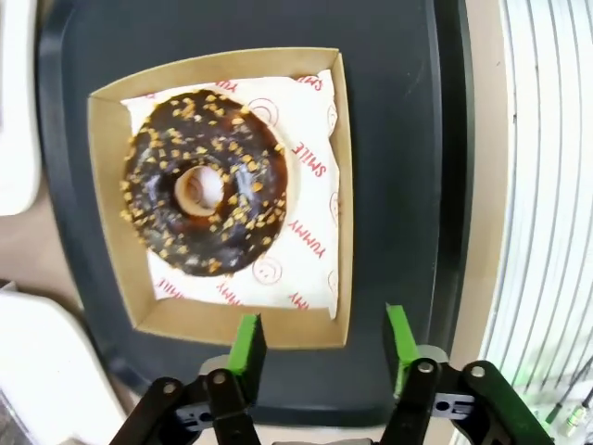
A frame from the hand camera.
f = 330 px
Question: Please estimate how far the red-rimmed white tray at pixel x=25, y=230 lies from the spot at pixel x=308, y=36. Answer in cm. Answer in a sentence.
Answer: I'd need a view that shows the red-rimmed white tray, and this one doesn't.

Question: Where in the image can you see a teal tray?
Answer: No teal tray in view, so I can't say.

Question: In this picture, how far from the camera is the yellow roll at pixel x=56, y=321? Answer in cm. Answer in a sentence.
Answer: I can't see the yellow roll here.

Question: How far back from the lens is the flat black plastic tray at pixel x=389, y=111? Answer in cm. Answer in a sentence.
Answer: The camera is 16 centimetres from the flat black plastic tray at pixel x=389, y=111.

